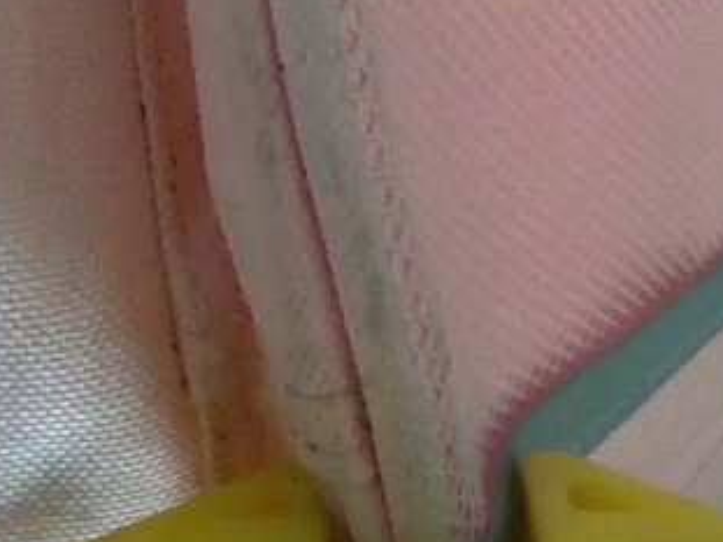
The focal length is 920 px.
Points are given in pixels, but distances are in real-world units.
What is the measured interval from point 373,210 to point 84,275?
3.4 cm

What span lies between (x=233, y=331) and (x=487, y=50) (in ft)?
0.13

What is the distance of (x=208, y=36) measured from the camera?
0.07 metres

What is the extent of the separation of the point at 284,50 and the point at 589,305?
0.05 metres

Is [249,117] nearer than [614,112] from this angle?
Yes

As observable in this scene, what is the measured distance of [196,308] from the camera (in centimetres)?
9.8

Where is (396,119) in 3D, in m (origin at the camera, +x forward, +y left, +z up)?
(0.077, -0.003, 0.013)

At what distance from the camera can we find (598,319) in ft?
0.36

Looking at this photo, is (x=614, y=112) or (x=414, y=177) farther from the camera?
(x=614, y=112)

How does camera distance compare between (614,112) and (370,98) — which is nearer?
(370,98)

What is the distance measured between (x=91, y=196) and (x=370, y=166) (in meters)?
0.03

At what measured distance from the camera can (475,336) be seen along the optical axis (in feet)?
0.28

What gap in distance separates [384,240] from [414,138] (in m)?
0.01

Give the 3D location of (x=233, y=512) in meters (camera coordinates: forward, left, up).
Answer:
(0.081, 0.011, -0.020)

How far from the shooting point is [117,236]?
0.309 ft

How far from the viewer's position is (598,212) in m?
0.11

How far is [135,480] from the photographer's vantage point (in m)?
0.10

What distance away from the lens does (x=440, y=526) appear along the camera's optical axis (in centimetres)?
7.9

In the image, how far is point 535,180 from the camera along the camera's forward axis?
0.10 metres

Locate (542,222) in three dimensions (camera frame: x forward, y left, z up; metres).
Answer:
(0.097, -0.019, 0.005)
